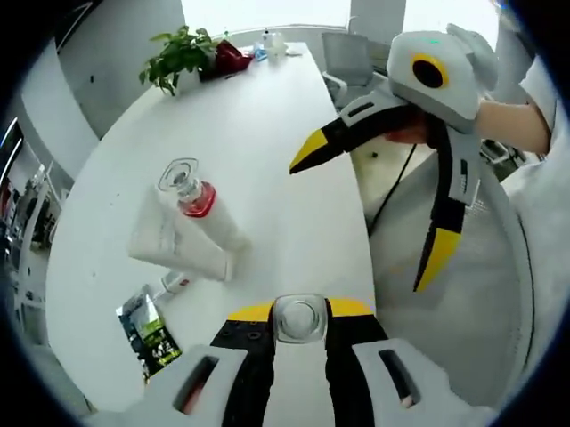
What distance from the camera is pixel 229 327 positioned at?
70 mm

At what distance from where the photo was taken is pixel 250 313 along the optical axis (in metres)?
0.085

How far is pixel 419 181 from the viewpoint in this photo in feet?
0.694

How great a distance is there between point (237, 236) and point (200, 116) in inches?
18.18

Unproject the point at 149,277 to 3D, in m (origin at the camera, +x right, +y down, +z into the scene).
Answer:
(-0.253, 0.116, 0.259)

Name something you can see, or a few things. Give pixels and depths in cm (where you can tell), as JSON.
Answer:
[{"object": "potted plant", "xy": [178, 58]}, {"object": "tube", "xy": [165, 242], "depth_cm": 12.7}, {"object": "green sachet", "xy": [150, 331], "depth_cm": 20.8}, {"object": "clear cap", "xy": [299, 318]}]

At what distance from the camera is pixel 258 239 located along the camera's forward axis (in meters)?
0.290

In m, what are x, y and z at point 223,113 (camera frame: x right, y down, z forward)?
(-0.198, -0.300, 0.487)

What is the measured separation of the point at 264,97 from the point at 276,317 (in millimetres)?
612

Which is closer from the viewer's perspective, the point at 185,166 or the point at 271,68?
the point at 185,166

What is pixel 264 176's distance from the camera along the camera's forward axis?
35.2cm

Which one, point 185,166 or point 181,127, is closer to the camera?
point 185,166

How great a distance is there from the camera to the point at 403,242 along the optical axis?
23.5 cm

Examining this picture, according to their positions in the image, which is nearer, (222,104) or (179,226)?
(179,226)

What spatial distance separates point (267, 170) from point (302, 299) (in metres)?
0.300

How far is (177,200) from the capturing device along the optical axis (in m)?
0.151

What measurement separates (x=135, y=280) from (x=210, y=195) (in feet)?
0.877

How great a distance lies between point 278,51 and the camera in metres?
0.759
